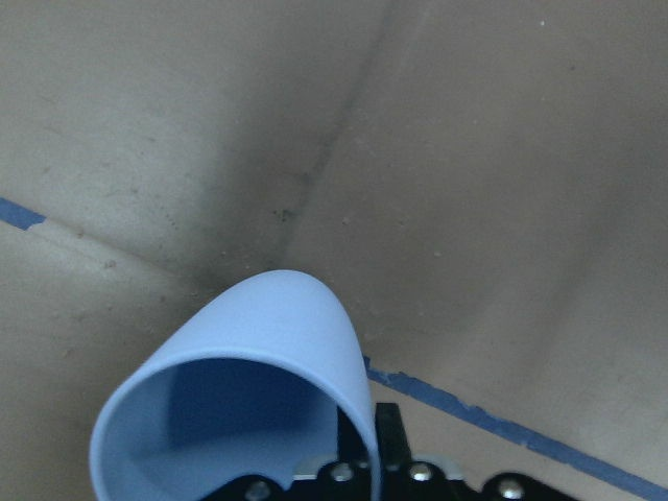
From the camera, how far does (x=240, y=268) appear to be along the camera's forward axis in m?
0.230

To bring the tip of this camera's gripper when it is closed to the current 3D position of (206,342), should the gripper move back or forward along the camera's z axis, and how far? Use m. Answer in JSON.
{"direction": "back", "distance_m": 0.029}

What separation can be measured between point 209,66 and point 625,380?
0.826 ft

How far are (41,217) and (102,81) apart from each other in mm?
69

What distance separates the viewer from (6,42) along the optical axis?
209 mm

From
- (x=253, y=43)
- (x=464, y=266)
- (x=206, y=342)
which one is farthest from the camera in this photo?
(x=464, y=266)

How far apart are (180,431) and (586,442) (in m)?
0.203

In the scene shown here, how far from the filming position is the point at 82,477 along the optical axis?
0.250m

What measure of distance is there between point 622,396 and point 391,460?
18.2 centimetres

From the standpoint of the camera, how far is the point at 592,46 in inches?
8.34

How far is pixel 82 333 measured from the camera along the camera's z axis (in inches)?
9.24

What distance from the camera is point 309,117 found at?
8.52 inches

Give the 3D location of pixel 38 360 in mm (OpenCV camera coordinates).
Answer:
(-148, 55, 237)

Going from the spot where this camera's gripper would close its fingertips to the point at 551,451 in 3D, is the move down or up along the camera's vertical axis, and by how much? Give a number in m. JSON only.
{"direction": "down", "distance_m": 0.046}

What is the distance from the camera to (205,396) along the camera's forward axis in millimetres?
196

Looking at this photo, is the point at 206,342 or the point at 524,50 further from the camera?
the point at 524,50

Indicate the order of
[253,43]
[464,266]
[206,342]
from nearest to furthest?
1. [206,342]
2. [253,43]
3. [464,266]

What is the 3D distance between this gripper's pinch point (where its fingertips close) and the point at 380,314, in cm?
8.0

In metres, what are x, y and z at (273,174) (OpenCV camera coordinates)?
(-0.030, -0.034, 0.221)

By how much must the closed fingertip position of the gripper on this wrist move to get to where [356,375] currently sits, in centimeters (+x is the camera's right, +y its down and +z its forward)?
(-0.6, -1.7, 0.0)

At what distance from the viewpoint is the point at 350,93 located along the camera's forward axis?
0.214 meters

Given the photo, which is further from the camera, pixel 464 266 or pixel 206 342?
pixel 464 266

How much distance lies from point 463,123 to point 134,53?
149 millimetres

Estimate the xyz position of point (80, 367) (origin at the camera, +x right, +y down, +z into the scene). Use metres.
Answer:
(-0.127, 0.058, 0.238)

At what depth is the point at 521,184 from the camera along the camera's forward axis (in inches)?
8.79

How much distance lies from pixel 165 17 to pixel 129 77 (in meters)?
0.030
